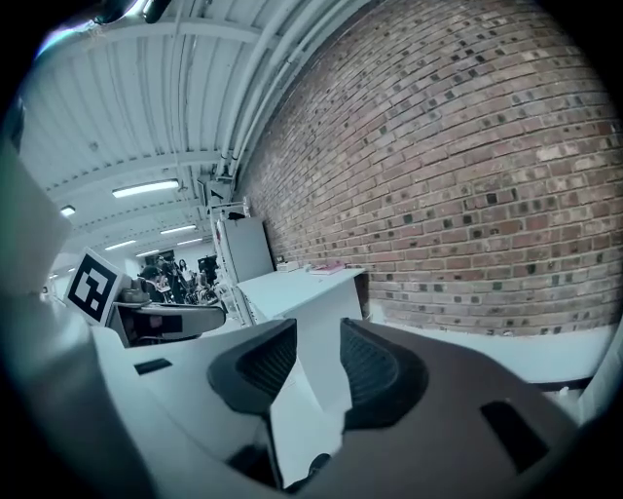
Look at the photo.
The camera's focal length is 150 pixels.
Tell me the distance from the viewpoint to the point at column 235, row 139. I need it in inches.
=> about 67.1 inches
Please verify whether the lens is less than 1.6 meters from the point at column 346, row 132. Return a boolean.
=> true
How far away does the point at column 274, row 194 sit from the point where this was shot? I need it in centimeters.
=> about 160.0 centimeters
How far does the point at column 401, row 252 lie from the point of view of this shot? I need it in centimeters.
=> about 69.6 centimeters
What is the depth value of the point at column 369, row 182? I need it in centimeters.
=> about 74.3 centimeters
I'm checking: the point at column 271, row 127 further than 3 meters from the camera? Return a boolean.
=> false
